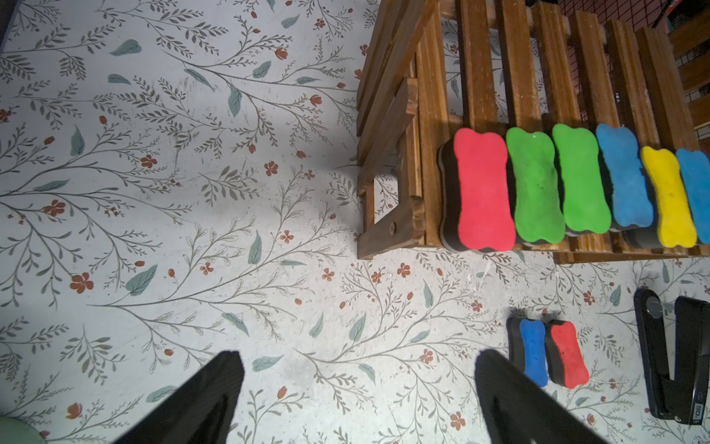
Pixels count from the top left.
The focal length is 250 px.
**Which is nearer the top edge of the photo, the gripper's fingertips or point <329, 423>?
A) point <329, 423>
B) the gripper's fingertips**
B)

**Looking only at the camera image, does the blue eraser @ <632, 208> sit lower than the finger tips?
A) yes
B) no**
B)

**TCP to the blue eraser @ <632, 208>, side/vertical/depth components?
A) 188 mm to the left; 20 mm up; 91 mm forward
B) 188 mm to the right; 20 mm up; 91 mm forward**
B)

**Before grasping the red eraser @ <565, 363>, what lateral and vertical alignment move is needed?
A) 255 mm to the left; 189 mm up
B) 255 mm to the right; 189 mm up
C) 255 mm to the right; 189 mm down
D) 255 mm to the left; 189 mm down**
C)

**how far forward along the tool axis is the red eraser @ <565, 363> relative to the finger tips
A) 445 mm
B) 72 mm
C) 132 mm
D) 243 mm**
C)

